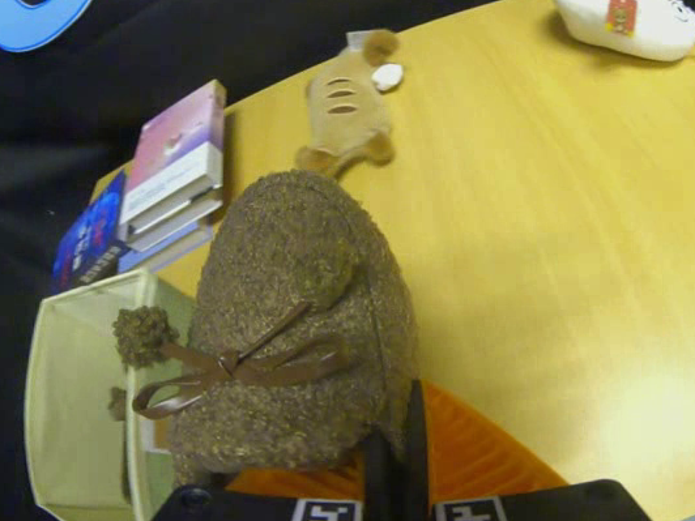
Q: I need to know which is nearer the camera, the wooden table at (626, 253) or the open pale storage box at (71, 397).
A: wooden table
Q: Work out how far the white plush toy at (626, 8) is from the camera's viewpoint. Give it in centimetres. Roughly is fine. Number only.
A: 29
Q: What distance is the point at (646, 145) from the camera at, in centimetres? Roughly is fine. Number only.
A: 34
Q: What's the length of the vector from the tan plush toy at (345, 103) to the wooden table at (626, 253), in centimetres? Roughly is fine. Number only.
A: 36
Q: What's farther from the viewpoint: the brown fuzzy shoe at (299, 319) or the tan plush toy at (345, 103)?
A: tan plush toy
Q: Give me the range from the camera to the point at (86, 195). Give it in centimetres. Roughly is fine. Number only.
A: 94
